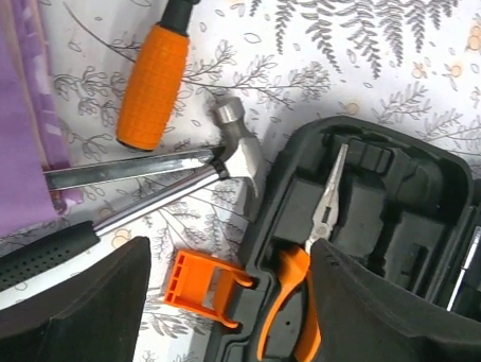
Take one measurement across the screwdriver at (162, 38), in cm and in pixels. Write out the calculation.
True size ≈ 2.0 cm
Endpoints: (148, 34), (188, 47)
Apparent size = sqrt((188 - 148)^2 + (47 - 34)^2) = 42 px
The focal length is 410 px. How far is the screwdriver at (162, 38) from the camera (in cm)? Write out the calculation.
Depth = focal length * true size / apparent size = 410 * 2.0 / 42 = 19.5 cm
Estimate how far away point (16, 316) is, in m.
0.078
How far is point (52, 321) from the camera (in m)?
0.076
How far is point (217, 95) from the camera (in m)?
0.246
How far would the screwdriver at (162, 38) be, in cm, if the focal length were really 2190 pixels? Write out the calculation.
Depth = focal length * true size / apparent size = 2190 * 2.0 / 42 = 104.3 cm
